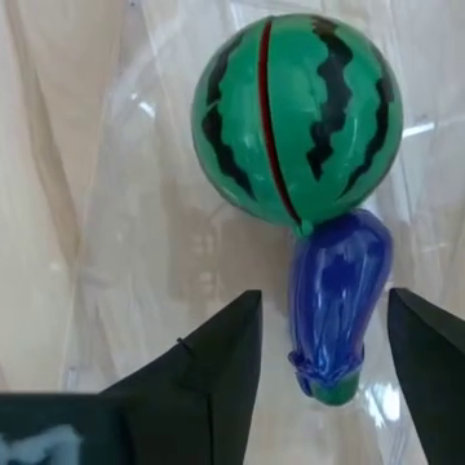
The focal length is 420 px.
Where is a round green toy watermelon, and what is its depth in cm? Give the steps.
Location: (297, 102)
Endpoints: (221, 194), (371, 44)
Span in pixels = √((371 − 221)² + (194 − 44)²) = 212 px
Physical span ≈ 5.5 cm
Distance from the camera = focal length × physical span / span in pixels = 420 × 5.5 / 212 = 10.9 cm
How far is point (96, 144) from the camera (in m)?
0.161
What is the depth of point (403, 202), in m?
0.166
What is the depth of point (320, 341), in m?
0.138
